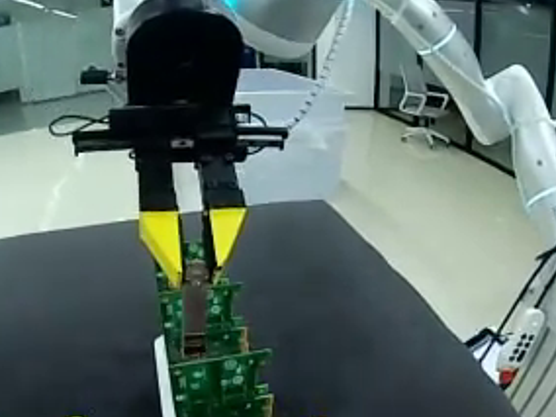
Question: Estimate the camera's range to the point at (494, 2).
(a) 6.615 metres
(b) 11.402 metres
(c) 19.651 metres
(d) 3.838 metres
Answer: d

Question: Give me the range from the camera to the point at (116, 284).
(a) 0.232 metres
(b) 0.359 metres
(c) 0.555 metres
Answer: c

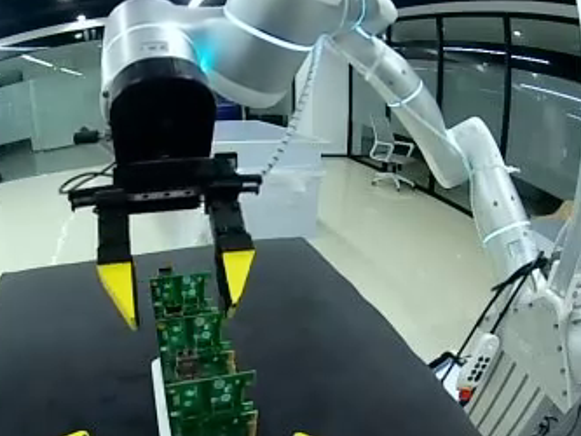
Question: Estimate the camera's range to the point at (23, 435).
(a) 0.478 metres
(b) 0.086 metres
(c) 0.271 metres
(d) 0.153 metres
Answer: c

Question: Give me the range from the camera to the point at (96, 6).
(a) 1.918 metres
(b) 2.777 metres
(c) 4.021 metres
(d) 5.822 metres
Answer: c

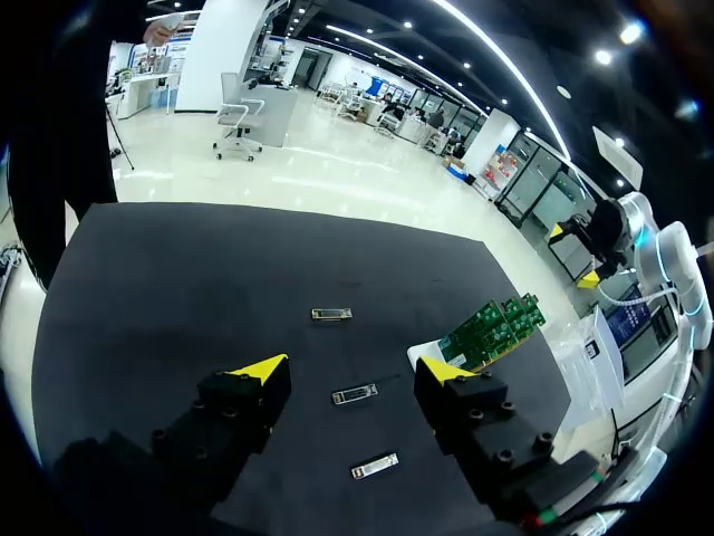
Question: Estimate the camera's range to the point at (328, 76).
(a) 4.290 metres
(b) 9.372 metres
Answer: a

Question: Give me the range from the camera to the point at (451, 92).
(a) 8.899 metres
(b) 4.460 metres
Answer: b

